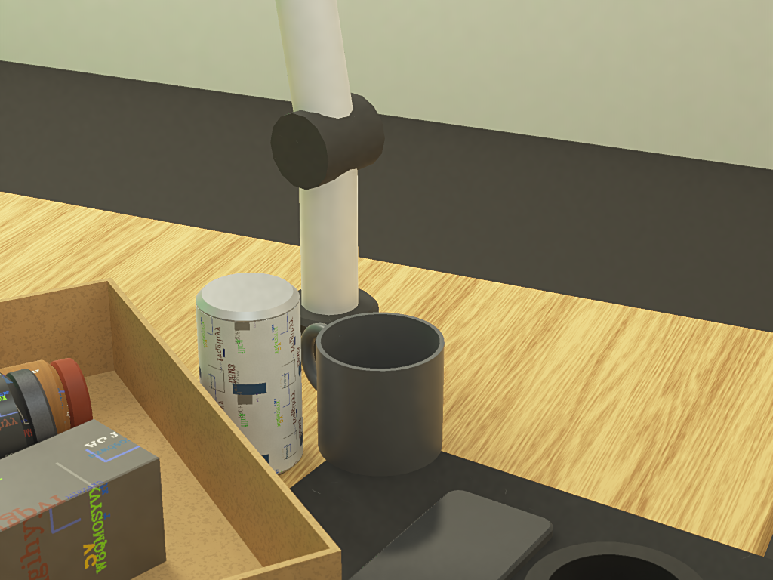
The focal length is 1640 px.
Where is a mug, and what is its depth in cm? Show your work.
Location: (377, 401)
Edge pixels: (372, 313), (372, 475)
Size in pixels = 475 - 313 = 162 px
Physical size: about 11.3 cm
Distance from the camera = focal length * physical size / size in pixels = 1640 * 11.3 / 162 = 114.4 cm
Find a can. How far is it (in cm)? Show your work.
Location: (254, 360)
Edge pixels: (199, 375), (300, 373)
Size in pixels = sqrt((300 - 199)^2 + (375 - 373)^2) = 101 px
Physical size: about 6.4 cm
Distance from the camera = focal length * physical size / size in pixels = 1640 * 6.4 / 101 = 103.9 cm
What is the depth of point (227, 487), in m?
1.007
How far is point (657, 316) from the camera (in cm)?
128.7
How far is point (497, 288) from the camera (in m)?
1.333
